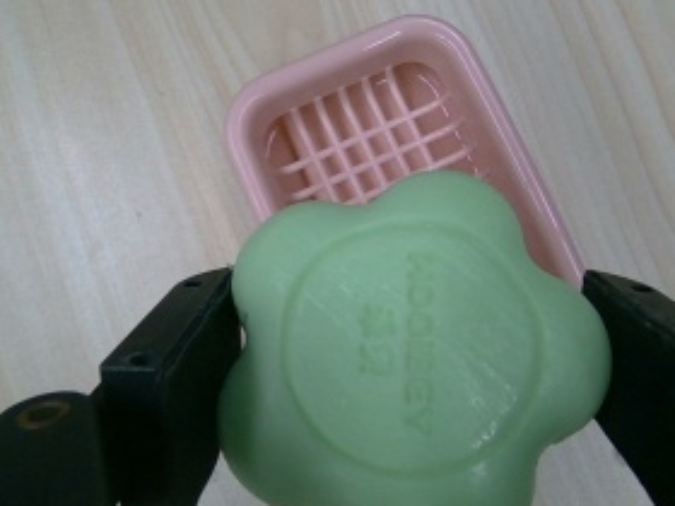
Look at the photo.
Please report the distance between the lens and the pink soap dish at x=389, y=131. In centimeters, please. roughly 17.8cm
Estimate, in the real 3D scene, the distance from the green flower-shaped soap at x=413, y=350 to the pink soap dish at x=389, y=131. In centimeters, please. roughly 12.2cm
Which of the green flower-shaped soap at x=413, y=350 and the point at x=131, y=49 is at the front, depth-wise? the green flower-shaped soap at x=413, y=350
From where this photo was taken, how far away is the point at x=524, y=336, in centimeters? roughly 7.0cm
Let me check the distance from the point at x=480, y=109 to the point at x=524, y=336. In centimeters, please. roughly 11.1cm
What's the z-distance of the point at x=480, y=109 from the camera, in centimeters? roughly 16.3cm
